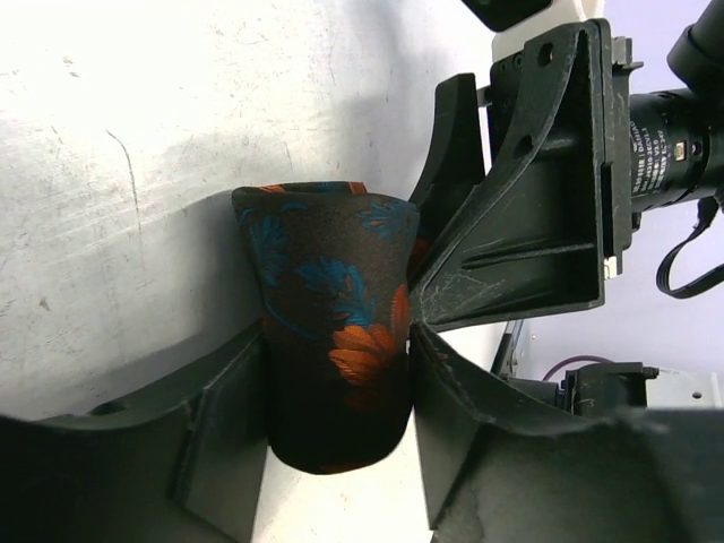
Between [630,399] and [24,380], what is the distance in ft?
1.45

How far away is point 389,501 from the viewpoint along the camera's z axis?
9.90 inches

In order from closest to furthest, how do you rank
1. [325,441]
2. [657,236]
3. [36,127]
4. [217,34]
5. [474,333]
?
[36,127] → [325,441] → [217,34] → [474,333] → [657,236]

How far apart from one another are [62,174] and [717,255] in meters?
0.74

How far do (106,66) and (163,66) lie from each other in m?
0.02

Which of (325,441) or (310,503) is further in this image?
(310,503)

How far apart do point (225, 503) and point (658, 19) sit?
0.68 metres

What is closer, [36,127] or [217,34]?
[36,127]

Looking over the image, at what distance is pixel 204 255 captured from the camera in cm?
13.3

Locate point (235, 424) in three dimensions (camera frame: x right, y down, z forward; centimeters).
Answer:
(-2.7, 3.2, 9.6)

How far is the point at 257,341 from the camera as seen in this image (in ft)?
0.39

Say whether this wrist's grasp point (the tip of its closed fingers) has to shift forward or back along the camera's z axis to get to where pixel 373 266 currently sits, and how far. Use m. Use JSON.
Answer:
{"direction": "back", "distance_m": 0.034}

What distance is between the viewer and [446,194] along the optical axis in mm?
205

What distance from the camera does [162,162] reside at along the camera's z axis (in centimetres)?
12.0

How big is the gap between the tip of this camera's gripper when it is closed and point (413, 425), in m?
0.16

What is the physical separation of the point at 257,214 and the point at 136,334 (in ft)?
0.14

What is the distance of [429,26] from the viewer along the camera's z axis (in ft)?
1.01

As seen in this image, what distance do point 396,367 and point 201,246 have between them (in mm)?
67

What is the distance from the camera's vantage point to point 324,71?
19.0 centimetres

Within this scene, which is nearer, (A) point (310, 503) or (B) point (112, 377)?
(B) point (112, 377)

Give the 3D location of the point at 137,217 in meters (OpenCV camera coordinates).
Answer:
(-0.057, -0.015, 0.114)

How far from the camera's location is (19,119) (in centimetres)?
9.0

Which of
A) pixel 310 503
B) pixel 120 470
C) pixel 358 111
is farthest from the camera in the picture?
pixel 358 111

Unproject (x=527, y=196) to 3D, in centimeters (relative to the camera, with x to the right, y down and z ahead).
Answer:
(6.3, -3.0, 16.6)

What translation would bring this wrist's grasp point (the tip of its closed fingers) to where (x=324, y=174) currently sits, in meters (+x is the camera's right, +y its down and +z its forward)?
(-0.010, -0.061, 0.041)

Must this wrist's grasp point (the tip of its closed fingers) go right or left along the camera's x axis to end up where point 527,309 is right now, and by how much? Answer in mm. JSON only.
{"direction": "right", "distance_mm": 68}

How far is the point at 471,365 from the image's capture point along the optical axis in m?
0.10
